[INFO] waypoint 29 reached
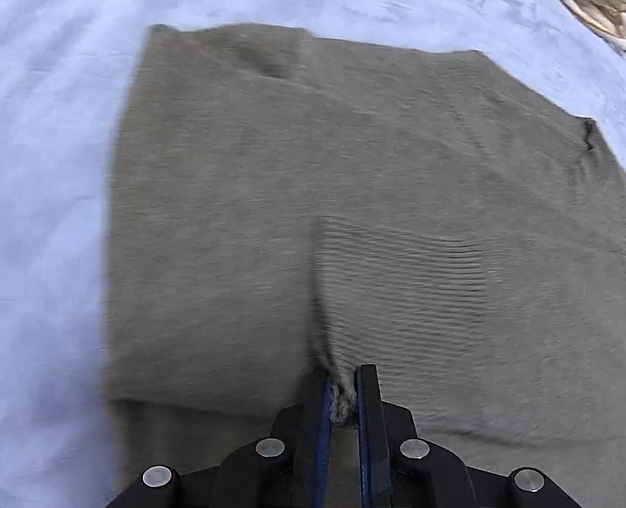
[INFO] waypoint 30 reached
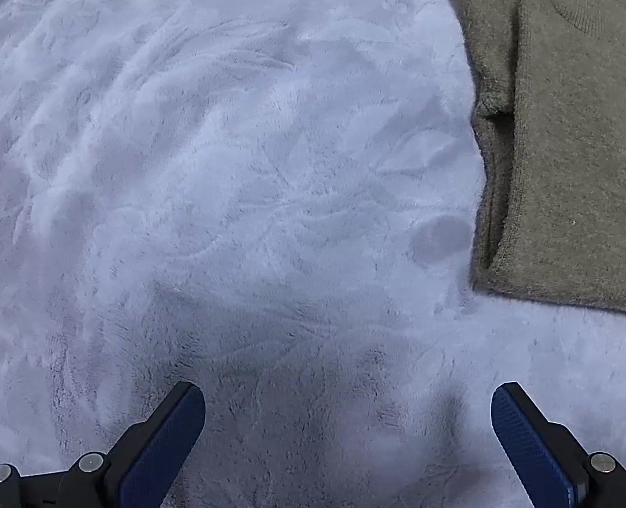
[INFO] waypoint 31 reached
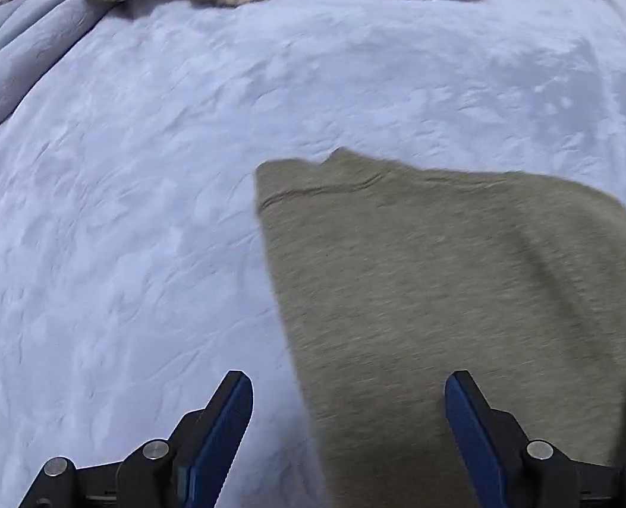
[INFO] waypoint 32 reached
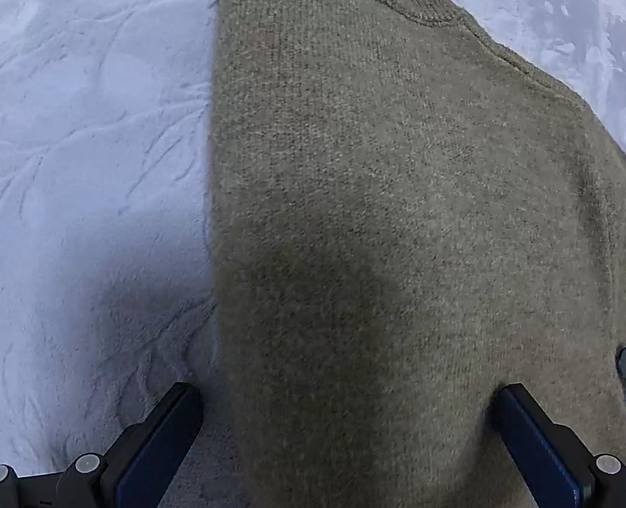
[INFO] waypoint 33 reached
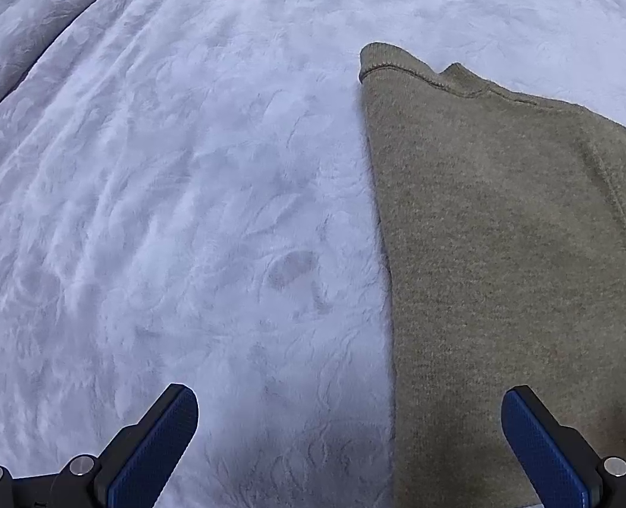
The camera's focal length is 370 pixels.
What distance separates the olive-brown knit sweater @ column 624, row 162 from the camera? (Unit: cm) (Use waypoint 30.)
Approximately 15.2 cm.

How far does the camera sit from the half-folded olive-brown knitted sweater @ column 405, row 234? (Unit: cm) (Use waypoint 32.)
Approximately 9.9 cm.

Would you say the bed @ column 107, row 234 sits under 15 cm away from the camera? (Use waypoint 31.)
No.

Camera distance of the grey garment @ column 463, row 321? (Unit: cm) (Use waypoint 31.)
Approximately 15.5 cm.

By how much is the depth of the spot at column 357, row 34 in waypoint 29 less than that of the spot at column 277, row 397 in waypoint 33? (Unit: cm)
3.5 cm.

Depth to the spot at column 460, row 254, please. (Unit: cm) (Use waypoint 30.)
Approximately 17.4 cm.

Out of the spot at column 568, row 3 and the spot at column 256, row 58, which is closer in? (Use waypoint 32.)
The spot at column 256, row 58.

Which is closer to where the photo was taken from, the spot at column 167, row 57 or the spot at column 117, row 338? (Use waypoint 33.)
The spot at column 117, row 338.

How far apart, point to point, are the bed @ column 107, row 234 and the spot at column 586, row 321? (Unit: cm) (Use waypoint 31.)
Approximately 28.5 cm.

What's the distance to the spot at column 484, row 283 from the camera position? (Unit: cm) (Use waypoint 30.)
Approximately 16.9 cm.

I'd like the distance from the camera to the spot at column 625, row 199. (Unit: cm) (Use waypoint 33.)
Approximately 20.8 cm.

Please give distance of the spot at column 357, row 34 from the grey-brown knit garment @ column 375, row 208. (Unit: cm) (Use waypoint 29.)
Approximately 11.3 cm.

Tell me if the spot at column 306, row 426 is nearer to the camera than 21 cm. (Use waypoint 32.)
Yes.

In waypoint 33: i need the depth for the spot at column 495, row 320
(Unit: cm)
Approximately 20.3 cm.

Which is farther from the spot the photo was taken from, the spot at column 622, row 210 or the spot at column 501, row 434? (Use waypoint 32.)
The spot at column 622, row 210.

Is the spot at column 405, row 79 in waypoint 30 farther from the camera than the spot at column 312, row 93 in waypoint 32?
Yes.

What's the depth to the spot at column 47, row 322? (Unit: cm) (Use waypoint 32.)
Approximately 9.5 cm.

